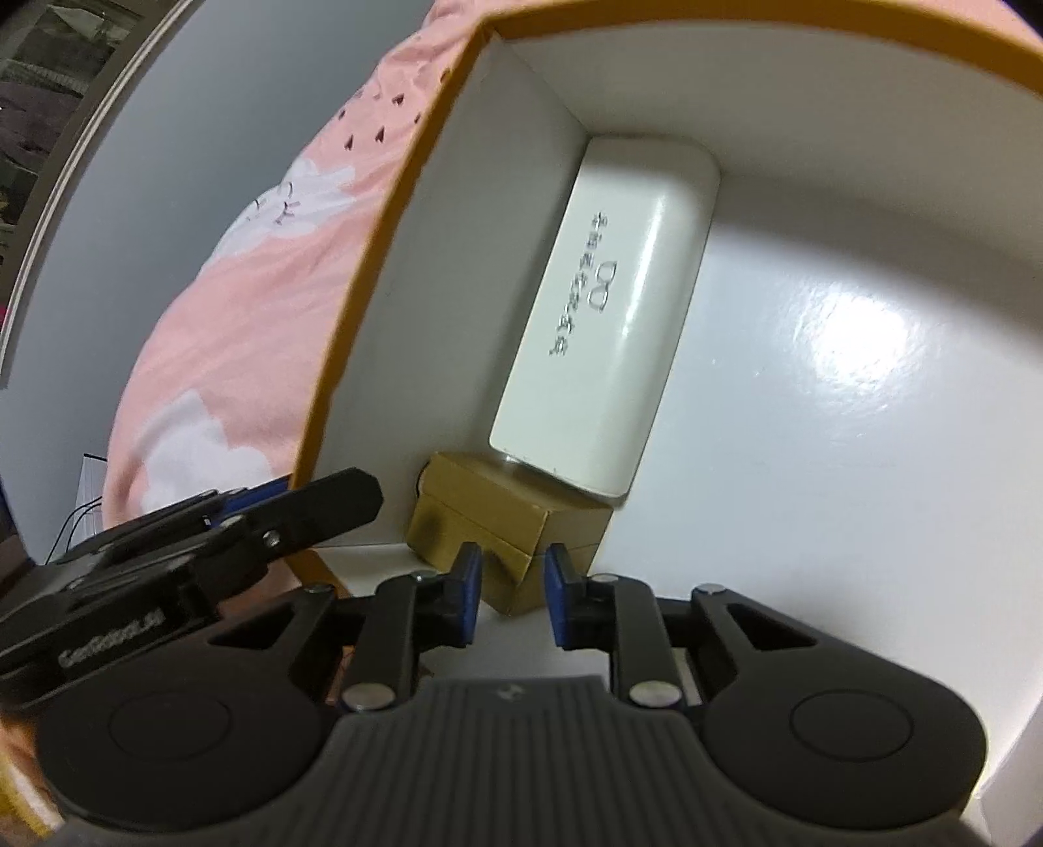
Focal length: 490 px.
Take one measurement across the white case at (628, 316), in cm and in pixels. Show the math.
Real size ≈ 6.1 cm
Opposite edges: (538, 287), (681, 334)
Size in pixels = √((681 - 538)² + (334 - 287)²) = 151 px
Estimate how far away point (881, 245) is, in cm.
13.8
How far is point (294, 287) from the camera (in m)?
0.252
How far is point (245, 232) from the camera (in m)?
0.324
